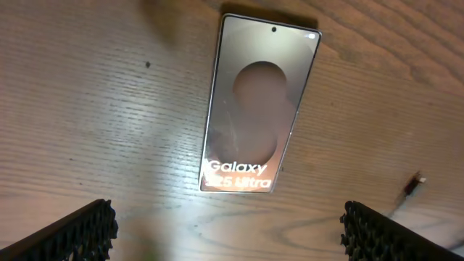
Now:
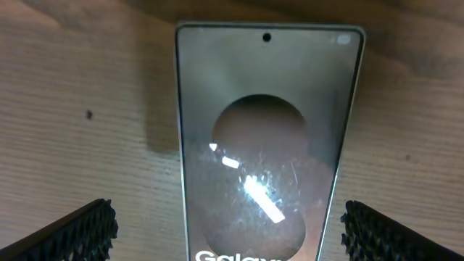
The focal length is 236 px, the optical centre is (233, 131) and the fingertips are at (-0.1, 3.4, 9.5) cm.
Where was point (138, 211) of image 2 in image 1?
[169, 136]
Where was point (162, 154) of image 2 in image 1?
[193, 96]
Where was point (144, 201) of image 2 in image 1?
[175, 128]
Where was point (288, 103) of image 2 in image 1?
[279, 68]
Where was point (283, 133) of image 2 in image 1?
[274, 86]
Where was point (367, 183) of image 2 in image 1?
[310, 118]
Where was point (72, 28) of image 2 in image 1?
[148, 3]
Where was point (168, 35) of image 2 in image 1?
[214, 18]
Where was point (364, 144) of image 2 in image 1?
[311, 95]
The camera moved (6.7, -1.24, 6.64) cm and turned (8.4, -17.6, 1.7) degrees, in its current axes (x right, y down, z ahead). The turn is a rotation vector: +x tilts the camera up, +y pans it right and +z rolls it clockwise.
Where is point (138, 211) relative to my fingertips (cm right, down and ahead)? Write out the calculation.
Same point in image 1: (169, 136)
Lens distortion: small
Without the rotation = (169, 136) rotated by (-8.4, 17.6, -1.7) degrees = (243, 171)
Parallax in x = 243 - 138 = 105 px
Pixels from centre = 243 - 233 = 10 px
Depth = (focal length × move right - pixels from centre × move ahead) / parallax = (236 × 6.7 - 10 × 6.64) / 105 = (1581.2 - 66.4) / 105 = 1514.8 / 105 = 14.4 cm
Right of the camera = (x - centre x) × depth / focal length = (138 - 233) × 14.4 / 236 = -5.8 cm
Down from the camera = (y - centre y) × depth / focal length = (211 - 131) × 14.4 / 236 = 4.9 cm
Offset = (right, down, depth) - fingertips = (-5.8, 4.9, 14.4) - (-0.1, 3.4, 9.5) = (-5.7, 1.5, 4.9) cm
If I closed now, would that point be between the fingertips? no
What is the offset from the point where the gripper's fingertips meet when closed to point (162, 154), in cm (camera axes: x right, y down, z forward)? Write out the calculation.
Same point in image 1: (193, 96)
Lens distortion: small
Without the rotation = (193, 96) rotated by (-8.4, 17.6, -1.7) degrees = (266, 131)
Parallax in x = 266 - 162 = 104 px
Pixels from centre = 266 - 233 = 33 px
Depth = (focal length × move right - pixels from centre × move ahead) / parallax = (236 × 6.7 - 33 × 6.64) / 104 = (1581.2 - 219.12) / 104 = 1362.08 / 104 = 13.1 cm
Right of the camera = (x - centre x) × depth / focal length = (162 - 233) × 13.1 / 236 = -3.9 cm
Down from the camera = (y - centre y) × depth / focal length = (154 - 131) × 13.1 / 236 = 1.3 cm
Offset = (right, down, depth) - fingertips = (-3.9, 1.3, 13.1) - (-0.1, 3.4, 9.5) = (-3.8, -2.1, 3.6) cm
If I closed now, would that point be between the fingertips? no
